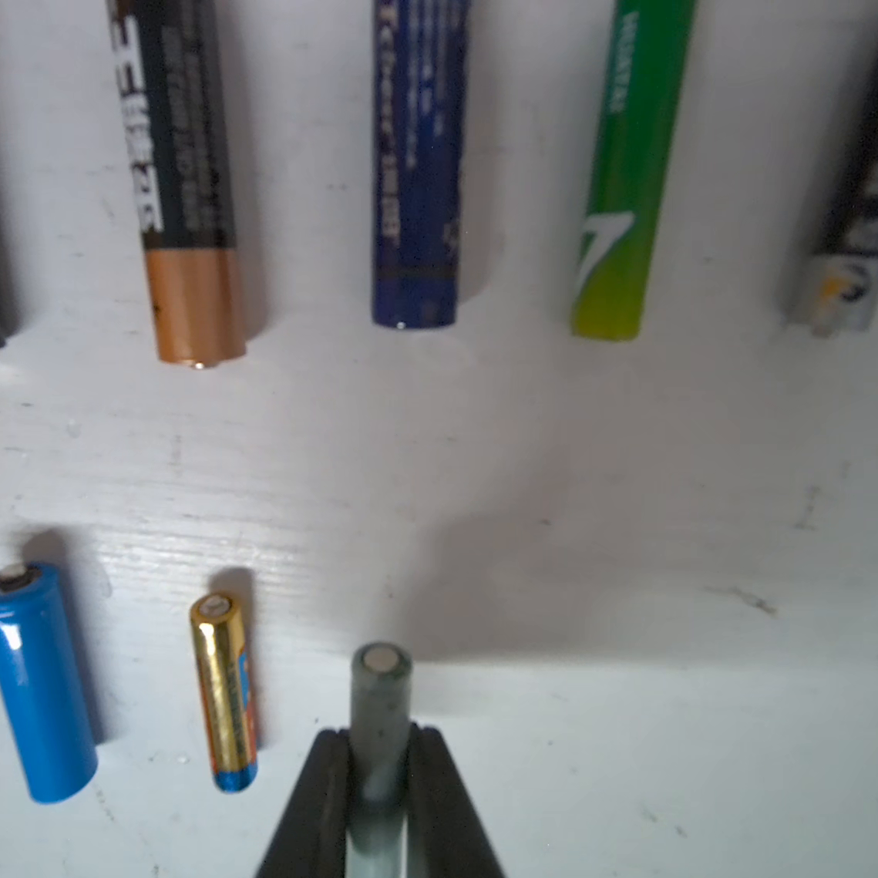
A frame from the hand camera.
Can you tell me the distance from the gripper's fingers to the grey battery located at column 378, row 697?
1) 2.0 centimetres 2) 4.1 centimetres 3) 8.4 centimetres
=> 1)
